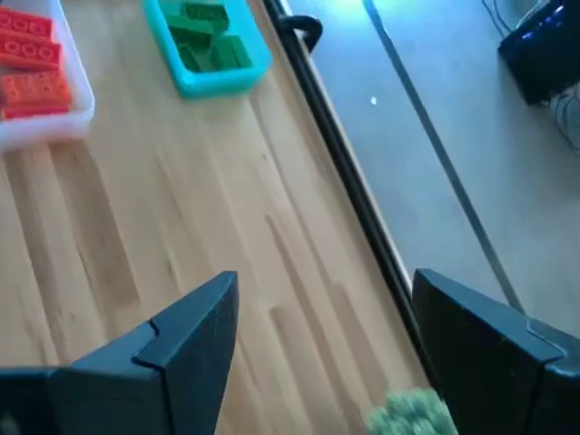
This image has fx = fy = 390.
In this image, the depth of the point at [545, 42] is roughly 2.451 m.
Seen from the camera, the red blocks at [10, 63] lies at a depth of 0.436 m.
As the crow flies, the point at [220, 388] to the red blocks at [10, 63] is 0.505 m.
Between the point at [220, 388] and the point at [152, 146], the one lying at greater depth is the point at [152, 146].
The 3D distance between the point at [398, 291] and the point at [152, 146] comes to 0.387 m.
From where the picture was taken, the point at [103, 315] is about 0.407 m away.
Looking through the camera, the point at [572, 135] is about 2.727 m away.
